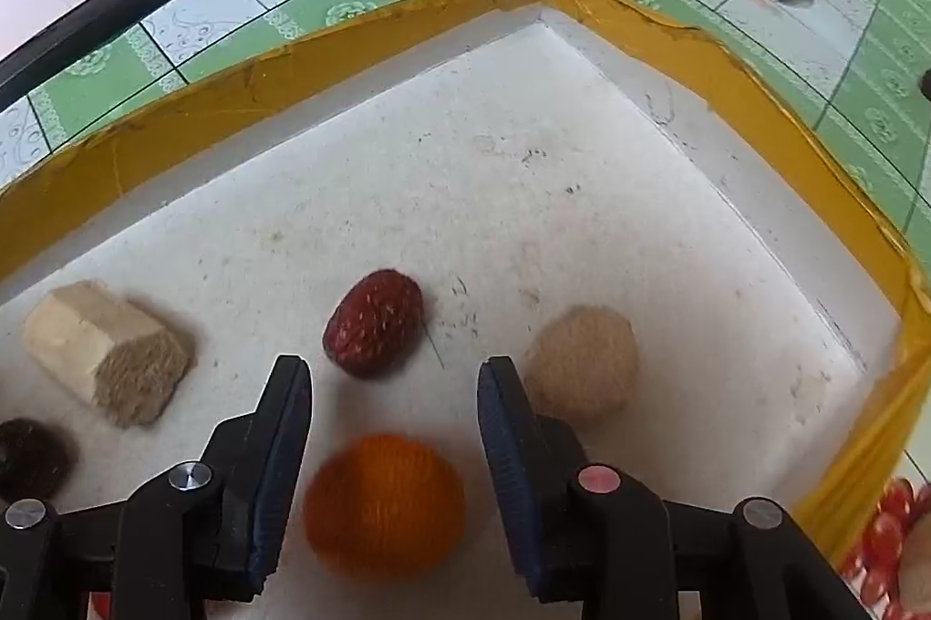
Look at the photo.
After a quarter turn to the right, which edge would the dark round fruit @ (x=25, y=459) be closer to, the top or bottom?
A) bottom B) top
B)
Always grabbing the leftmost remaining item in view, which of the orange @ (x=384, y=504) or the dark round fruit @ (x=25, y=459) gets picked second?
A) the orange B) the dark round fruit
A)
